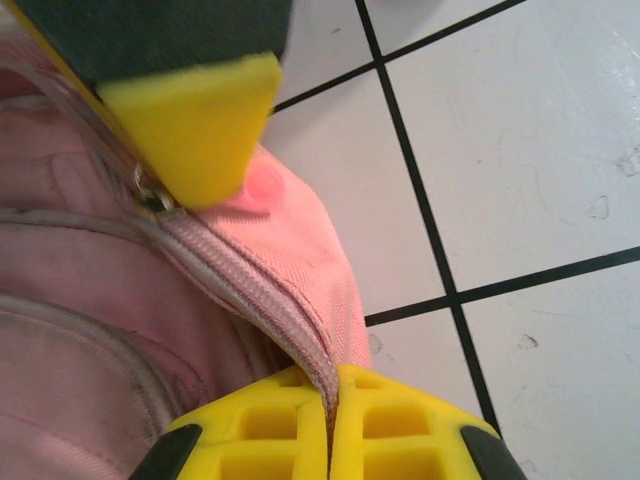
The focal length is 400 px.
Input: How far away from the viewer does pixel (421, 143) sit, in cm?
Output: 15 cm
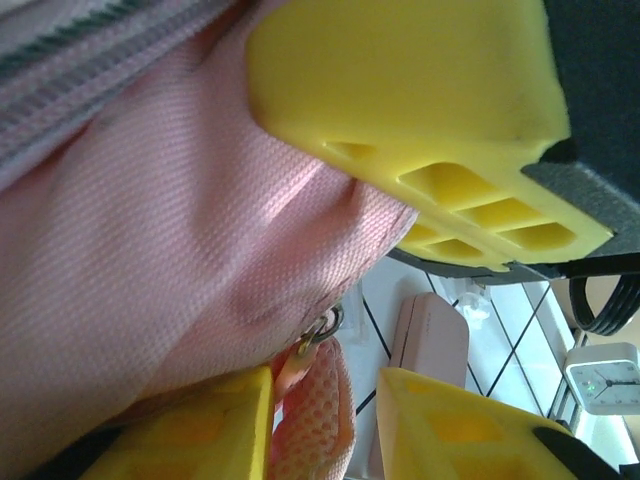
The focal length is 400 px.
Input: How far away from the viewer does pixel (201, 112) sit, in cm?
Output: 6 cm
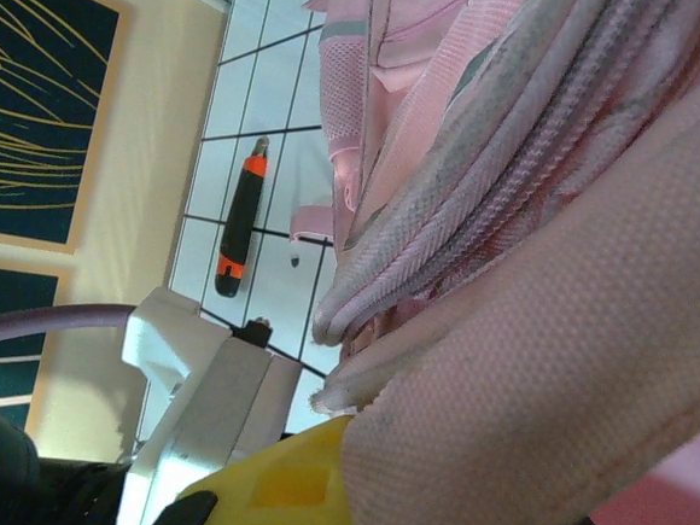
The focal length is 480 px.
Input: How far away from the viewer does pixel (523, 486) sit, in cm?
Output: 6 cm
